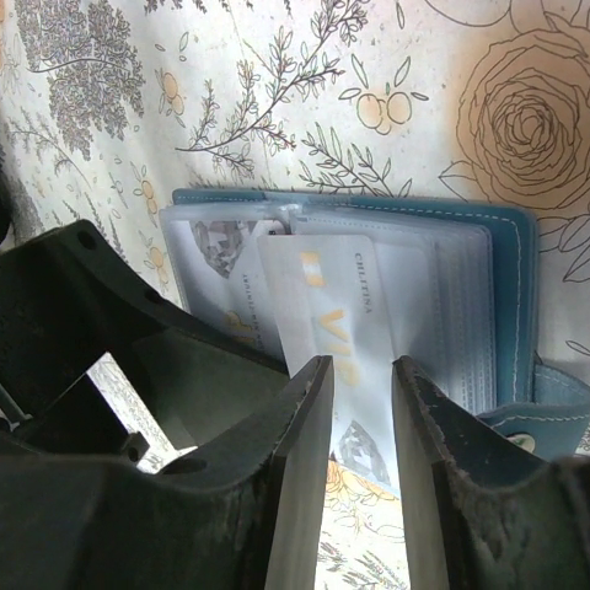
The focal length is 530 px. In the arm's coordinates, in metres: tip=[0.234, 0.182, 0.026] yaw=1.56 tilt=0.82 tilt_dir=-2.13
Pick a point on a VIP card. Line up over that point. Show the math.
VIP card: at (343, 309)
Going straight down, the gripper lands at: (385, 351)
Gap right in the image: about -0.017 m
Gap up in the image: about 0.008 m
Image right, in the arm's axes = (cos(yaw), sin(yaw)) = (cos(1.56), sin(1.56)) = (0.011, 1.000)
Image up, in the arm's axes = (-sin(yaw), cos(yaw)) = (-1.000, 0.011)
Move = gap right * image right + gap up * image up = -0.017 * (0.011, 1.000) + 0.008 * (-1.000, 0.011) = (-0.008, -0.017) m
New position = tip + move = (0.234, 0.182) + (-0.008, -0.017) = (0.226, 0.165) m
Distance to move = sqrt((-0.008)^2 + (-0.017)^2) = 0.019 m
Lined up already (within 0.02 m)? 0.019 < 0.02, so yes
